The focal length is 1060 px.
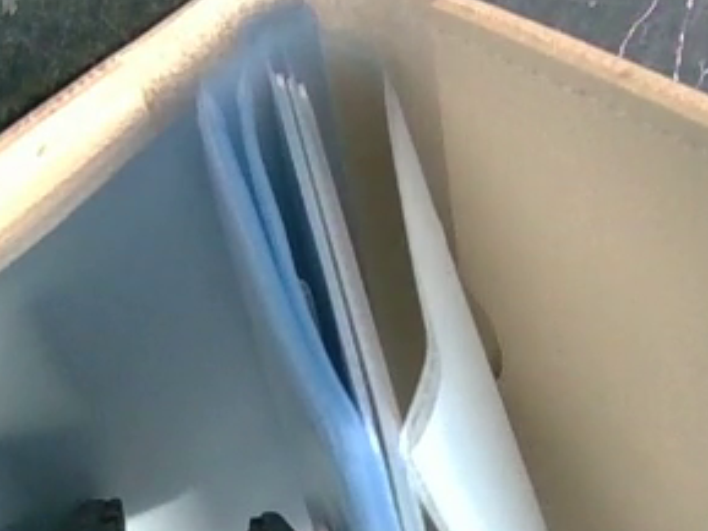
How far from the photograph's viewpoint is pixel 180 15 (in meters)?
0.119

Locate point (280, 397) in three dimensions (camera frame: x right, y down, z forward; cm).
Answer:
(-1.0, 1.8, 14.7)

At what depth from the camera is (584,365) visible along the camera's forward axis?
130 millimetres

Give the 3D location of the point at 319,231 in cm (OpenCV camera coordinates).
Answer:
(-0.4, -0.4, 12.8)

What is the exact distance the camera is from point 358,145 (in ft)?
0.446

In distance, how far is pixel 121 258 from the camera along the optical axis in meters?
0.124

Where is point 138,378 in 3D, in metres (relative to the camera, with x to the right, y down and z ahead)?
(-0.028, 0.015, 0.135)

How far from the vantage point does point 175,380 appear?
0.457 ft

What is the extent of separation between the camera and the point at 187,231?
0.421 ft

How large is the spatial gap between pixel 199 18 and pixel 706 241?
0.190 feet

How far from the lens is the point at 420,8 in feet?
0.385

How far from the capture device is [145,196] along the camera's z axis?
0.122 m

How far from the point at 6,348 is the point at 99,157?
2.4 centimetres

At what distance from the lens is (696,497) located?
0.429ft
